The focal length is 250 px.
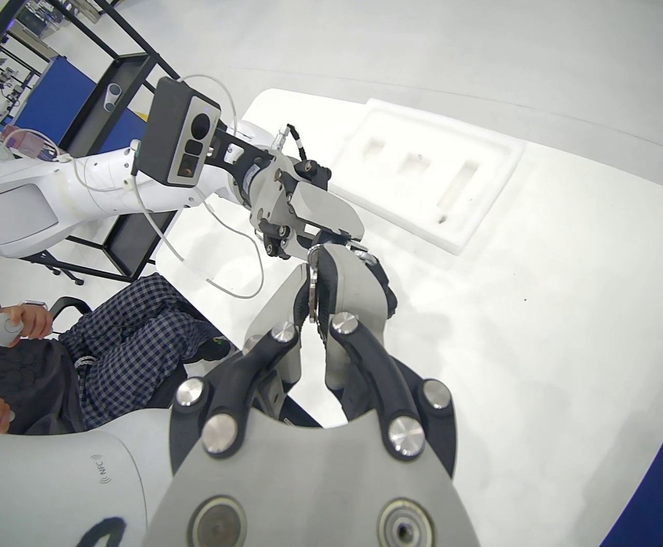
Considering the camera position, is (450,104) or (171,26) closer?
(450,104)

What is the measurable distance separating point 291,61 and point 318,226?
196.0 cm

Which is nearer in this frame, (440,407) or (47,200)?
(440,407)

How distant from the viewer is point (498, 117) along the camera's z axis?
3.356 ft

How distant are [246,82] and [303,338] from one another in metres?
1.95

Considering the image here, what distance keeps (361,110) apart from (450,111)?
34.09 inches

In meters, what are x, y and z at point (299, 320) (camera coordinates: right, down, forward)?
(-0.009, 0.024, 0.105)

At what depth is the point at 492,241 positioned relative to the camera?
1.293ft

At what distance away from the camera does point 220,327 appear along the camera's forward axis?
1.760ft

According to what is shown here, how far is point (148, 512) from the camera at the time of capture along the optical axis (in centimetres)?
25.1

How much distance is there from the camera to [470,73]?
112.2cm

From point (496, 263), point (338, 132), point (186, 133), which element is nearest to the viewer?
point (186, 133)

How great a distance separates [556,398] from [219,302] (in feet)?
2.02

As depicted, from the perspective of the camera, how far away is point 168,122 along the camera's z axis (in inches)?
6.40

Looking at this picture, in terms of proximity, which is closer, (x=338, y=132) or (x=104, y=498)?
(x=104, y=498)

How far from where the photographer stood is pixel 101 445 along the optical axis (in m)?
0.28

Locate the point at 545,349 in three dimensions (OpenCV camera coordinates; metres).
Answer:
(0.325, 0.124, 0.331)

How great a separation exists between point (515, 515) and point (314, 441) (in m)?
0.46

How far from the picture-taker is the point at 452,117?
110.4 centimetres

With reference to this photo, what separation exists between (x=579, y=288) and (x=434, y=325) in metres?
0.22

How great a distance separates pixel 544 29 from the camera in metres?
1.03

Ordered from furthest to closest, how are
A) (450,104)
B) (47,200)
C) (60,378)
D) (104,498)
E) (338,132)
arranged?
(450,104), (60,378), (338,132), (47,200), (104,498)

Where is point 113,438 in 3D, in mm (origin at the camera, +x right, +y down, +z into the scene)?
(-263, 222, 294)
